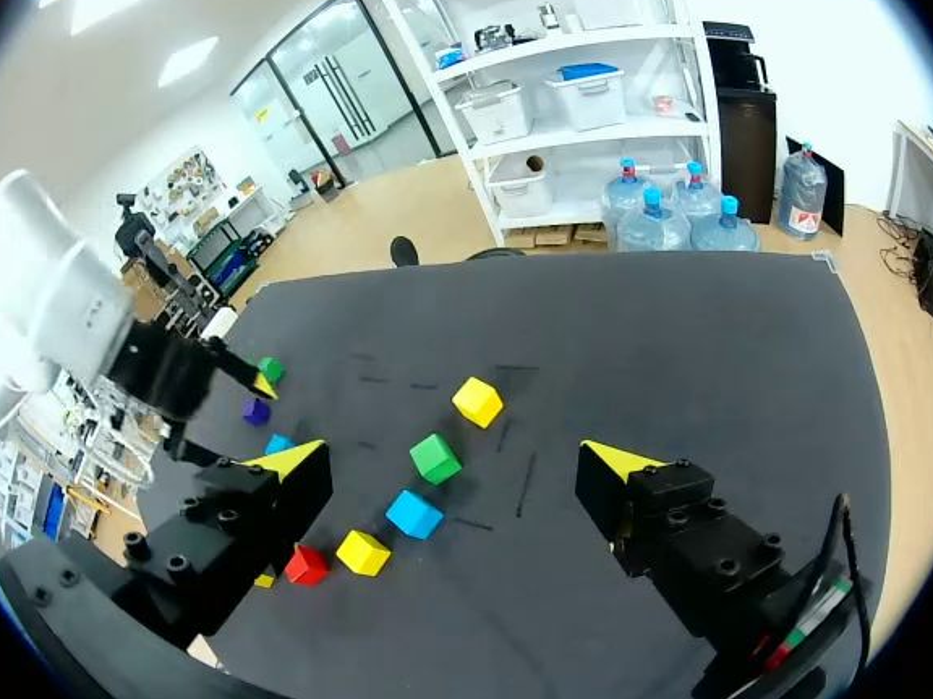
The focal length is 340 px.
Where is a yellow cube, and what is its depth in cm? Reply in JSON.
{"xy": [478, 402], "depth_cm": 29.8}
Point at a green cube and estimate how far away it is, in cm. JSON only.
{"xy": [434, 460], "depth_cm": 27.4}
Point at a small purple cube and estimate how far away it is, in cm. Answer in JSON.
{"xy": [255, 410], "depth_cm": 42.1}
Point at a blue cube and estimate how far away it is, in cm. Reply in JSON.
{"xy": [413, 515], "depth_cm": 24.4}
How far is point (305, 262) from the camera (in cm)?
290.6
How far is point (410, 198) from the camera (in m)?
2.899
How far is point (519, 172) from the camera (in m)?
1.506
